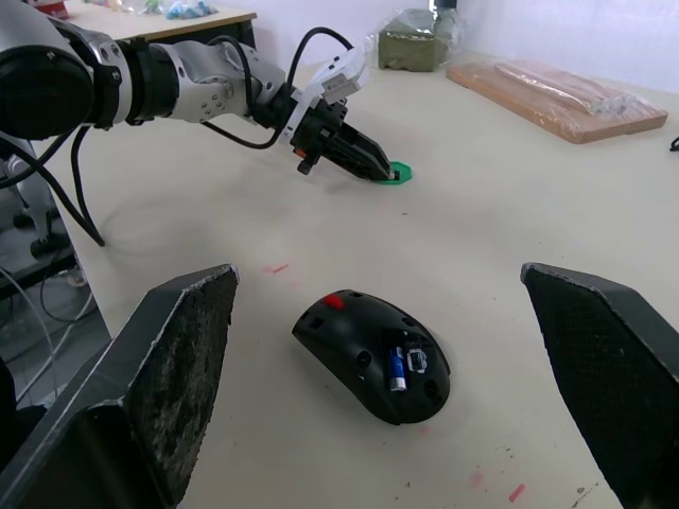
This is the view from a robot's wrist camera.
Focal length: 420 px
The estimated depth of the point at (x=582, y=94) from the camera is 553 mm.
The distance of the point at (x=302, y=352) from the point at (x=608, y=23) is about 823 mm.
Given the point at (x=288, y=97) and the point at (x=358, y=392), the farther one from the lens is the point at (x=288, y=97).
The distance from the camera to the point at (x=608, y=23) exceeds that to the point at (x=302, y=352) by 449 mm.
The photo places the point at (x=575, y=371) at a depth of 81 mm.
